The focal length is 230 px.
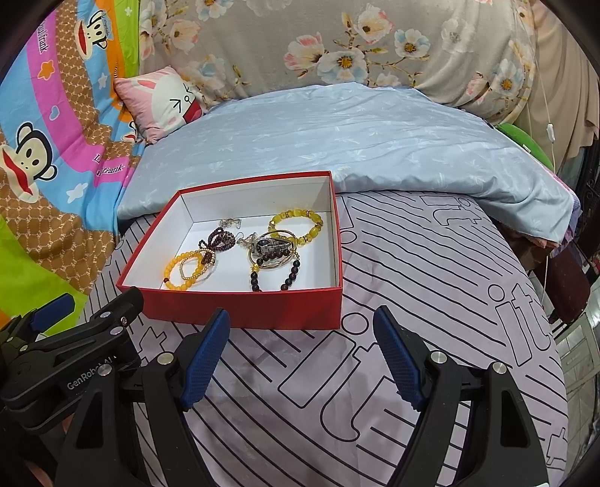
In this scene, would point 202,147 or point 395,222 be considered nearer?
point 395,222

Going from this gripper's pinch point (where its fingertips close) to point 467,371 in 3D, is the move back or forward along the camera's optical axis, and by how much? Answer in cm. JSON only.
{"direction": "back", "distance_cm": 6.5}

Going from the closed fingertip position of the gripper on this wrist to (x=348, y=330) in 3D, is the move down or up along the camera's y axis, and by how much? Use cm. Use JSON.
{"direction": "down", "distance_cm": 3.6}

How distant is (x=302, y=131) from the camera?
497 mm

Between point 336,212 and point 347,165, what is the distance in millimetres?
161

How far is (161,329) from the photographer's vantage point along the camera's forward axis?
223 millimetres

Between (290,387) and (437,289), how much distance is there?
0.585 ft

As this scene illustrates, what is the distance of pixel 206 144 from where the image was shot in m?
0.525

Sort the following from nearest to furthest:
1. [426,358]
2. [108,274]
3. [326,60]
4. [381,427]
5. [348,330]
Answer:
[426,358], [381,427], [348,330], [108,274], [326,60]

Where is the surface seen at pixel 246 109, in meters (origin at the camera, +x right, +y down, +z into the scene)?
(-0.216, -0.563, 0.775)

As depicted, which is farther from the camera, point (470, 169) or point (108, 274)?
point (470, 169)

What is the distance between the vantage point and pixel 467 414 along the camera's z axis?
12.5cm

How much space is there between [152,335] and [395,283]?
0.280m

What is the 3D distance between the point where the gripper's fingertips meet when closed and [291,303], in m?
0.047

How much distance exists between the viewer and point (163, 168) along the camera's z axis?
1.515ft

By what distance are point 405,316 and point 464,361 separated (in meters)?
0.078

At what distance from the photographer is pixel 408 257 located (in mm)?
254

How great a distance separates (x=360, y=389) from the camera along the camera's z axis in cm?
16.6

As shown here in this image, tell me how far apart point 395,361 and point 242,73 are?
1147 millimetres

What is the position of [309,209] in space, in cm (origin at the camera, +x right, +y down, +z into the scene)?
(1.2, -6.2, 32.8)

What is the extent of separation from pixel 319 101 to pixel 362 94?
19.0 cm

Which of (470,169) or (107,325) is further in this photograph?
(470,169)

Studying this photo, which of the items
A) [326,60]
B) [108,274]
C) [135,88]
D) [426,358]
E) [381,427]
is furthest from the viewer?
[326,60]

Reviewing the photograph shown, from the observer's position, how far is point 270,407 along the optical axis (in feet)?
0.533

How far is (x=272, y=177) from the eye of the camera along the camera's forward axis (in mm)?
299

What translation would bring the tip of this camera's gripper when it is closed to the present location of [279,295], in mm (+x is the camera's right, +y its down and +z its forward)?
(-17, -5, 37)

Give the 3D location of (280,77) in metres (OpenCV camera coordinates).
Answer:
(-0.091, -0.785, 0.826)
